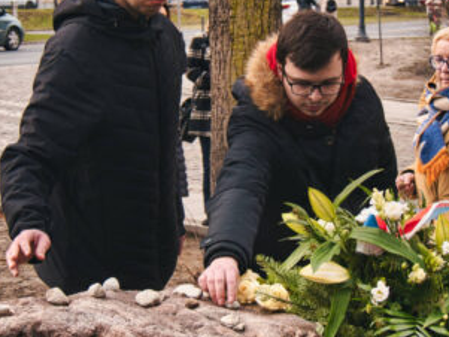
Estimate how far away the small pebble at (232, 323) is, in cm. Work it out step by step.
Opposite edges: (220, 318), (245, 329)
Actual size ≈ 6.3 cm
Size in pixels = √((245 - 220)² + (329 - 318)²) = 27 px
Focal length ≈ 960 px
Distance = focal length × actual size / size in pixels = 960 × 6.3 / 27 = 224.0 cm
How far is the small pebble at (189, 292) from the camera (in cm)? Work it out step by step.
Opposite edges: (176, 286), (201, 296)
Actual size ≈ 6.9 cm
Size in pixels = √((201 - 176)² + (296 - 286)²) = 27 px
Distance = focal length × actual size / size in pixels = 960 × 6.9 / 27 = 245.3 cm
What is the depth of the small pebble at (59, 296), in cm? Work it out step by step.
Opposite edges: (45, 297), (69, 298)
Actual size ≈ 5.6 cm
Size in pixels = √((69 - 45)² + (298 - 297)²) = 24 px
Distance = focal length × actual size / size in pixels = 960 × 5.6 / 24 = 224.0 cm
